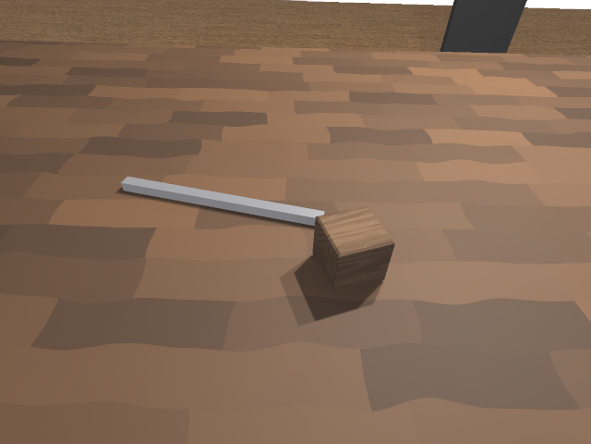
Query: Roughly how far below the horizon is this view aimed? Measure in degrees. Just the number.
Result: 42
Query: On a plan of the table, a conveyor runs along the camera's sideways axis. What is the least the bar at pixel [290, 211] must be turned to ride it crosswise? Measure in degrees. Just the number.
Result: 78
